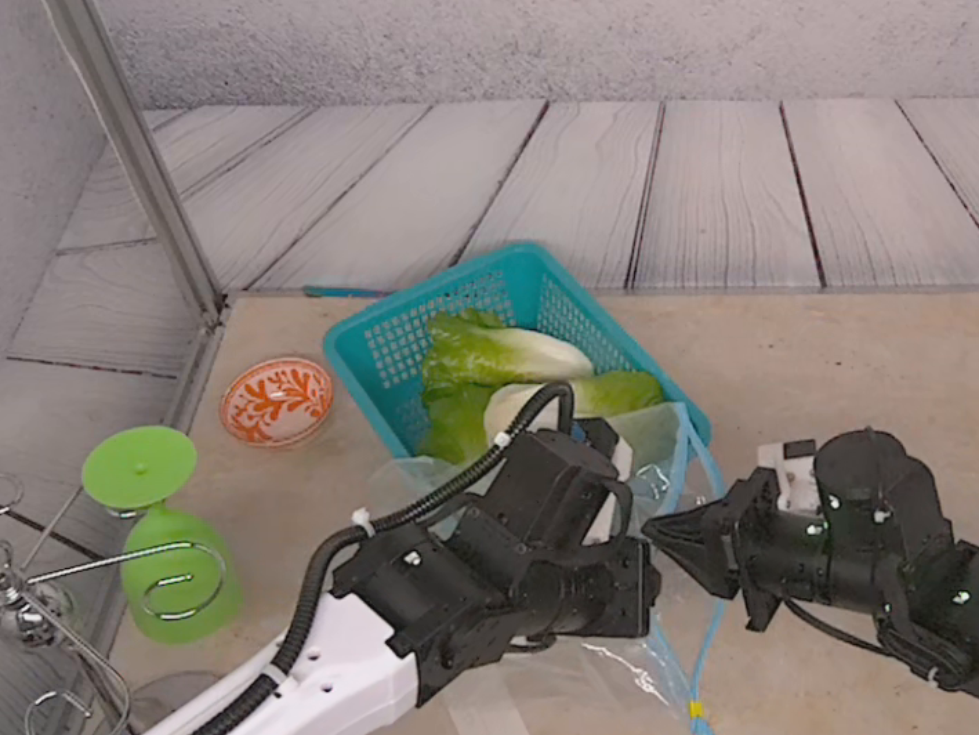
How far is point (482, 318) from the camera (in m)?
1.144
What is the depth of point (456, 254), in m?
1.234
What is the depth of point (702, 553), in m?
0.706
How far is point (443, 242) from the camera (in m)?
1.219
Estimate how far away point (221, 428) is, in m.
1.052
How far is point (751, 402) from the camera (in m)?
1.144
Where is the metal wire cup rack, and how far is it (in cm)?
(28, 598), 65.0 cm
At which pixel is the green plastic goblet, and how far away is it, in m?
(181, 582), 0.680 m
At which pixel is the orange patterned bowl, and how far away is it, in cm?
(280, 399), 111.1 cm
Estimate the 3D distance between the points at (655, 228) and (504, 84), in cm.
24.2
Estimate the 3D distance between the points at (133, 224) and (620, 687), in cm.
75.0
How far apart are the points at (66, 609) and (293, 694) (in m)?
0.288
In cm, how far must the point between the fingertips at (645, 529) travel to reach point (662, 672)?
10.5
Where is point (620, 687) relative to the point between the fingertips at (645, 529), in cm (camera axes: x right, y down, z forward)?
-1.8, 11.7, 0.2
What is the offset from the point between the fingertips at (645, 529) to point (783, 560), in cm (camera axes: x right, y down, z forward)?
9.1, 0.7, -8.7
